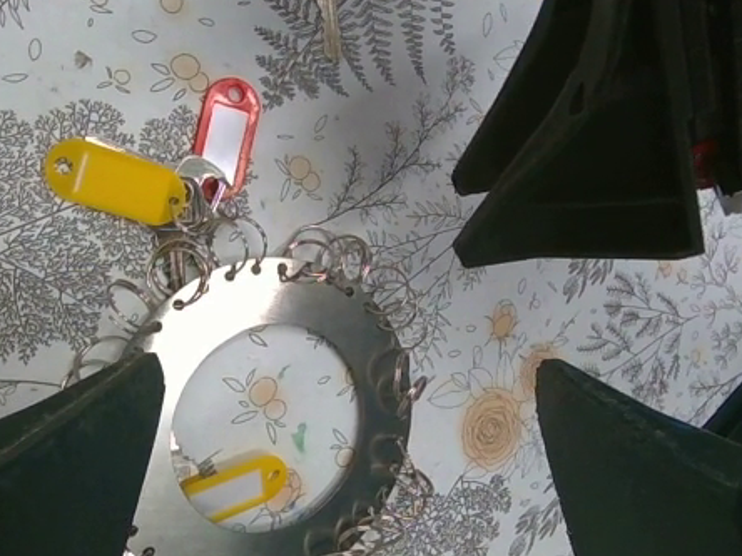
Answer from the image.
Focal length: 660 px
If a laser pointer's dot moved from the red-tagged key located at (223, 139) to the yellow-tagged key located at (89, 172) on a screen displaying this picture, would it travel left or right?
left
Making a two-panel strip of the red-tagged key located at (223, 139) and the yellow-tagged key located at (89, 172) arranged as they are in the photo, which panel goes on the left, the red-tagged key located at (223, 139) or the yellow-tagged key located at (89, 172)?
the yellow-tagged key
